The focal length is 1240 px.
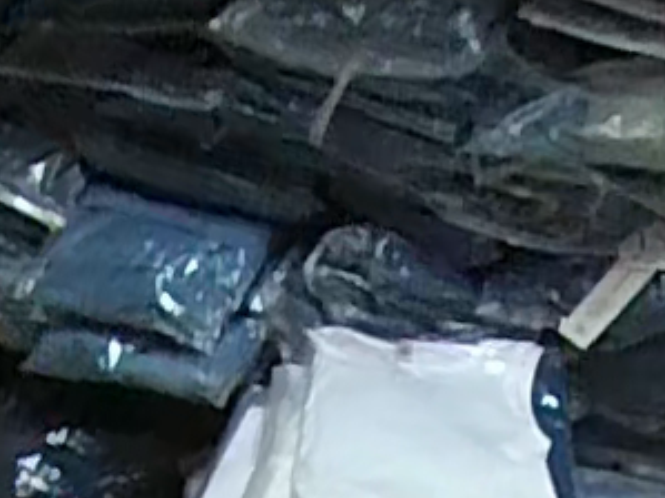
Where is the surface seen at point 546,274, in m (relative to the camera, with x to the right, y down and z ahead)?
(0.188, 0.023, 1.110)

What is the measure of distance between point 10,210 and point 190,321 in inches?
8.90

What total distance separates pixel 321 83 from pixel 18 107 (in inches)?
12.95

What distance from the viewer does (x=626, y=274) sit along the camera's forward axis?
1074mm

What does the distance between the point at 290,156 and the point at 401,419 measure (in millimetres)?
289

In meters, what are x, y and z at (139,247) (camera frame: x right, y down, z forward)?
(-0.181, -0.001, 1.155)

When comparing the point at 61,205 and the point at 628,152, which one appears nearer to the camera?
the point at 628,152

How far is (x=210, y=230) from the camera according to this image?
3.769 ft

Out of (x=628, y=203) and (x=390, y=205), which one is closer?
(x=628, y=203)

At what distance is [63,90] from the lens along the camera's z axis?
119.7 cm

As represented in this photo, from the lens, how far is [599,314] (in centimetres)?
108.1

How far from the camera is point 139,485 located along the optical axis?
119.0 cm

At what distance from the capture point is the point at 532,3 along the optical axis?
3.326 feet

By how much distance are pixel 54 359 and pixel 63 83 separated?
26.7 cm

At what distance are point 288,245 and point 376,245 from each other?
82 mm

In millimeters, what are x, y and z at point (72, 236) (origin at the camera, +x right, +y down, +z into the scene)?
(-251, -12, 1191)

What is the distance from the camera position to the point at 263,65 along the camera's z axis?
43.10 inches

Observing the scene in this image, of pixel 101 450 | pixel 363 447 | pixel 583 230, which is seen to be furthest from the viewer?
pixel 101 450

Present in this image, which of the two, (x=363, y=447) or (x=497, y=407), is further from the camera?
(x=497, y=407)

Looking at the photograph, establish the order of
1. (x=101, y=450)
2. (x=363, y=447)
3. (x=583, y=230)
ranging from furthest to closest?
(x=101, y=450) > (x=583, y=230) > (x=363, y=447)

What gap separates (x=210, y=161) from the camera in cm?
121.3

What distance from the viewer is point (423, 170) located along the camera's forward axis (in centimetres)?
110.7

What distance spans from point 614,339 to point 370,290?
222 millimetres
